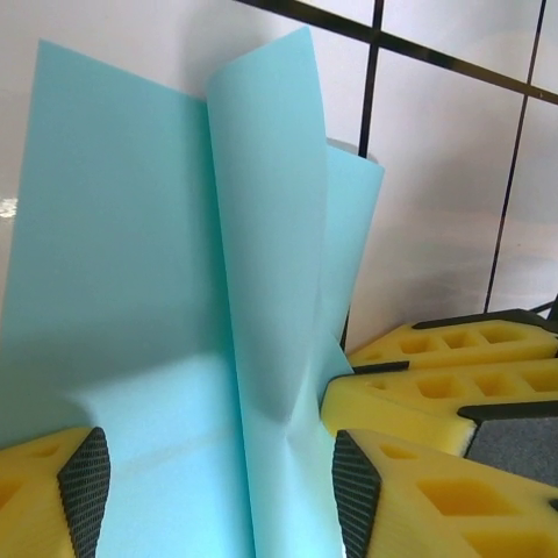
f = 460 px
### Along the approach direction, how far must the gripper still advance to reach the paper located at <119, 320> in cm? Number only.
1.0

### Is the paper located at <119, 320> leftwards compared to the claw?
yes

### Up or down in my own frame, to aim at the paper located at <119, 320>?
up

